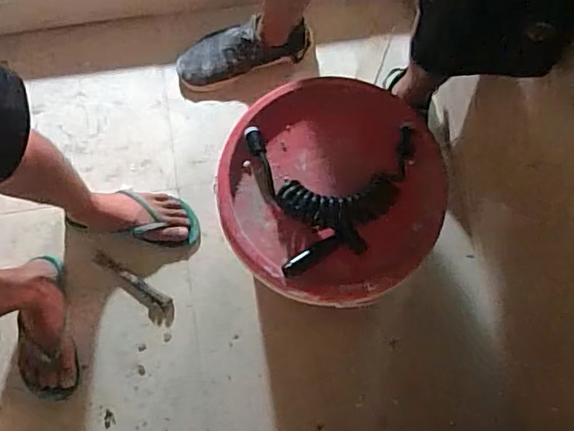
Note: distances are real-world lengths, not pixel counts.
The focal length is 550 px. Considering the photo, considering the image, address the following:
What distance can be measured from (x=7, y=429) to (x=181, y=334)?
332 millimetres

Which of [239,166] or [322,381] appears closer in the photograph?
[239,166]

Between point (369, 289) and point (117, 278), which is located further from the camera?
point (117, 278)

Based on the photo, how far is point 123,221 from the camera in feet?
3.361

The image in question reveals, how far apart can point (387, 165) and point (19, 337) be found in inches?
27.76

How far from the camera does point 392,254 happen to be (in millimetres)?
703

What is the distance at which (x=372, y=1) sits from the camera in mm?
1202

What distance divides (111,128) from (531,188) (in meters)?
0.824

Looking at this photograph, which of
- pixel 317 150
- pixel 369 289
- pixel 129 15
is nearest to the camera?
pixel 369 289

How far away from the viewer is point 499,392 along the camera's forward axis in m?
0.979

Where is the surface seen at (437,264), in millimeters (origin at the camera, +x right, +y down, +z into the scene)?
(294, 97, 1078)

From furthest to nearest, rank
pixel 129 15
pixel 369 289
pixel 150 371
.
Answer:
pixel 129 15
pixel 150 371
pixel 369 289

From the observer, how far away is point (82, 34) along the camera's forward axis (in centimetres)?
116.6

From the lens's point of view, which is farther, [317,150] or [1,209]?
[1,209]

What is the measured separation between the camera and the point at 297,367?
103.0 cm

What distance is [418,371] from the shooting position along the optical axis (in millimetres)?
1014

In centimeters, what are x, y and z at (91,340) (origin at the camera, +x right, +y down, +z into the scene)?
(-35.8, 22.9, 101.0)

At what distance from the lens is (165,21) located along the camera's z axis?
1174 millimetres

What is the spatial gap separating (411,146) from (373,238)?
141mm

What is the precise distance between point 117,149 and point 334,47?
50.4cm

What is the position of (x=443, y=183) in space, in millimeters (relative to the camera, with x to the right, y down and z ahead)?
(208, -43, 734)

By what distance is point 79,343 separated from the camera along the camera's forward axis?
1004mm

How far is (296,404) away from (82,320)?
42.1 centimetres
